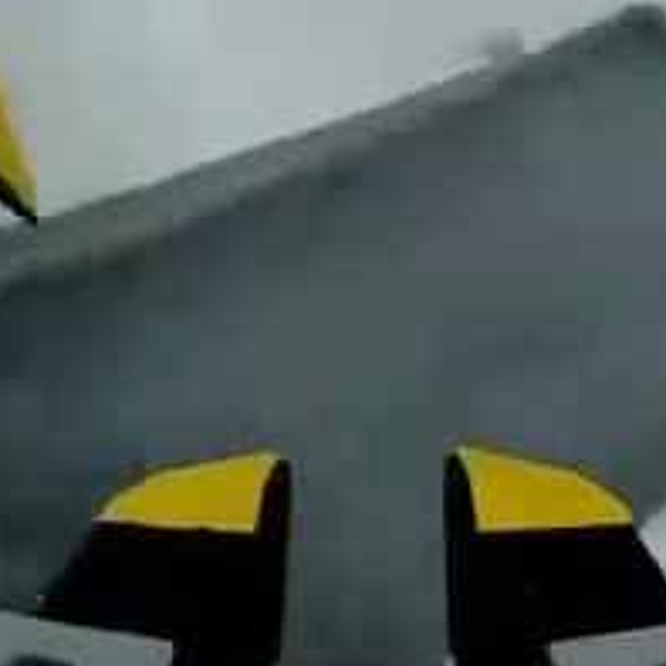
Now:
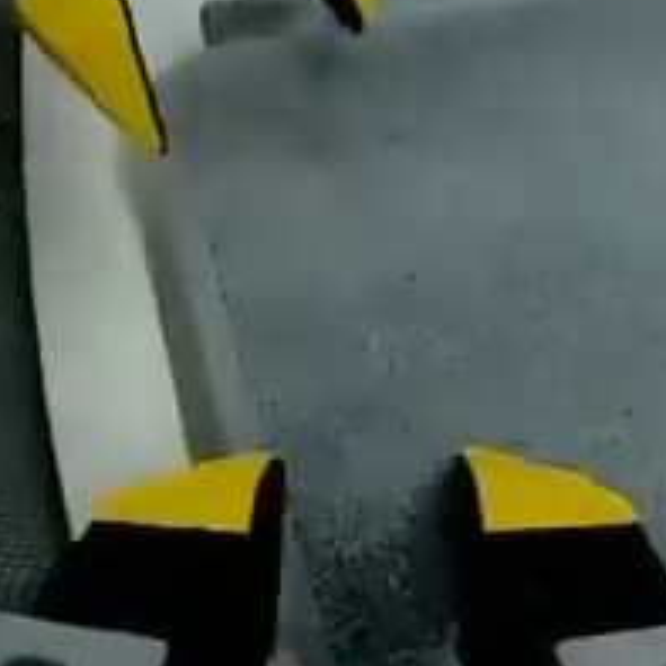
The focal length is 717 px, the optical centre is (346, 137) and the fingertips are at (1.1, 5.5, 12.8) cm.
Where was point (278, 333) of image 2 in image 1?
[15, 523]
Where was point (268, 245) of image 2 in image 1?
[21, 454]
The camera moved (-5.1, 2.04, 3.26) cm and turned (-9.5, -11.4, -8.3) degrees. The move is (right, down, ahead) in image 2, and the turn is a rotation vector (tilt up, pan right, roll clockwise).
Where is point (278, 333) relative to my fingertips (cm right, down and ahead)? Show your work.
In image 1: (15, 523)
Lens distortion: too large to triangulate
Estimated depth ≈ 15.4 cm
Right of the camera = (x - centre x) × depth / focal length = (278 - 346) × 15.4 / 717 = -1.5 cm
Down from the camera = (y - centre y) × depth / focal length = (333 - 137) × 15.4 / 717 = 4.2 cm
Offset = (right, down, depth) - fingertips = (-1.5, 4.2, 15.4) - (1.1, 5.5, 12.8) = (-2.6, -1.3, 2.6) cm
Would the fingertips close on that exact spot? no
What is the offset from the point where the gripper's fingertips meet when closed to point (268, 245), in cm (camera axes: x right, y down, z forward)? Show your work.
In image 1: (21, 454)
Lens distortion: too large to triangulate
Estimated depth ≈ 16.8 cm
Right of the camera = (x - centre x) × depth / focal length = (268 - 346) × 16.8 / 717 = -1.8 cm
Down from the camera = (y - centre y) × depth / focal length = (245 - 137) × 16.8 / 717 = 2.5 cm
Offset = (right, down, depth) - fingertips = (-1.8, 2.5, 16.8) - (1.1, 5.5, 12.8) = (-2.9, -3.0, 4.0) cm
Would the fingertips close on that exact spot? no
